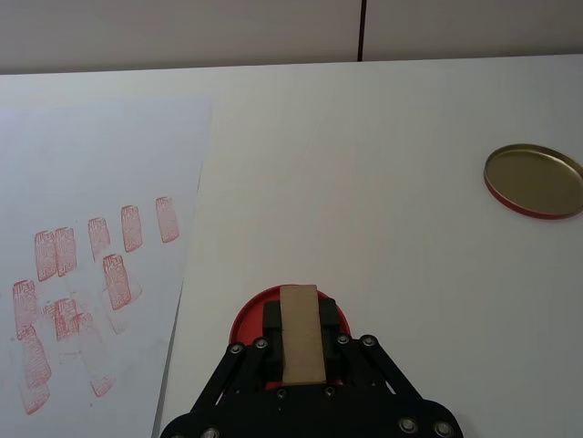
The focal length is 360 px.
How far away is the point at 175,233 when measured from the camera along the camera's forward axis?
258 mm

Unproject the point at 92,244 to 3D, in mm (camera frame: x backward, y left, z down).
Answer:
(-257, 142, 18)

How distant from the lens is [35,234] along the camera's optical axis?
0.265m

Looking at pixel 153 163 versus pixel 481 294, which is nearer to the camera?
pixel 481 294

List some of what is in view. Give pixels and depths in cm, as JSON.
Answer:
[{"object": "stamp", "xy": [301, 340], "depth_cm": 15.7}]

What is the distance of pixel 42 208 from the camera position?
278 mm

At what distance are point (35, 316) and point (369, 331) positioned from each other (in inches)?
8.24

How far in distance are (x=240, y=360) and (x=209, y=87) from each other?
11.07 inches

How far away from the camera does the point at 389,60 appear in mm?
361

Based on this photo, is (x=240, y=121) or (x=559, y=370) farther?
(x=240, y=121)

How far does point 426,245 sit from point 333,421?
0.526 feet

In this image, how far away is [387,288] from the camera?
22.3 centimetres

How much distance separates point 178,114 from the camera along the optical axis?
0.330 meters

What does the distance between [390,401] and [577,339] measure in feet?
0.495

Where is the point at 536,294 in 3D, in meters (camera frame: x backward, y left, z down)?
(-0.213, -0.148, 0.045)

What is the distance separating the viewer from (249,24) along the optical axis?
33.9 cm

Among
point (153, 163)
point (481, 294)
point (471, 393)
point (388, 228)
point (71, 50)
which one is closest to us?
point (471, 393)

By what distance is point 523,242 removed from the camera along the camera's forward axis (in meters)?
0.235
